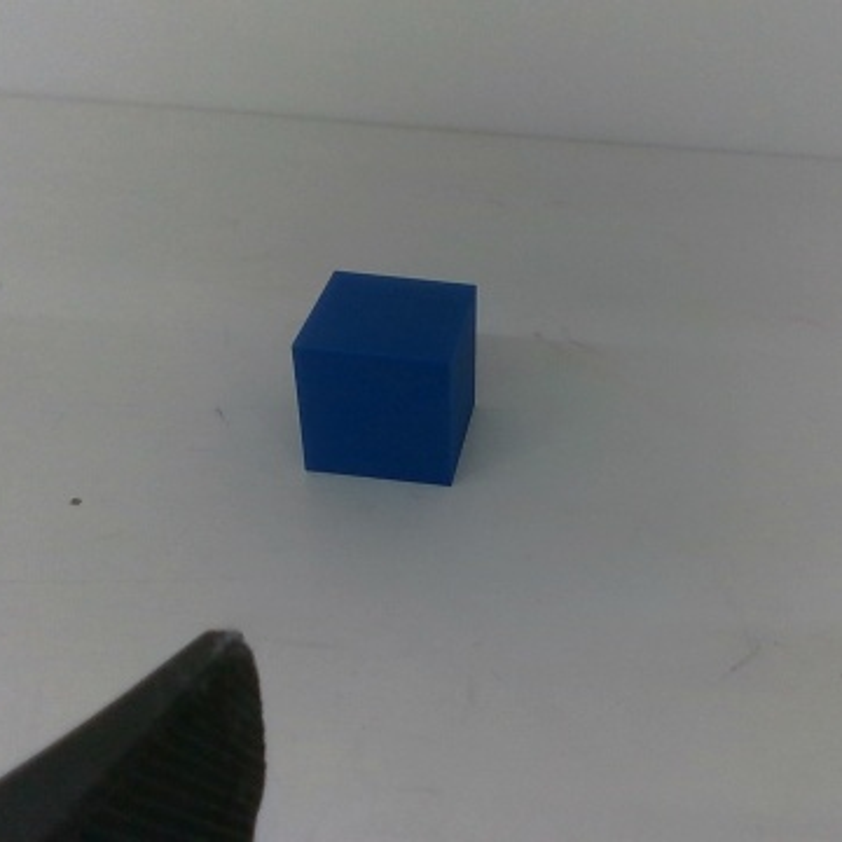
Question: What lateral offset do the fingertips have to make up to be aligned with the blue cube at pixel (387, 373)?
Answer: left by 2.1 inches

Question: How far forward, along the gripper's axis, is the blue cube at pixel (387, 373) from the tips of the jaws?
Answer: 8.9 inches

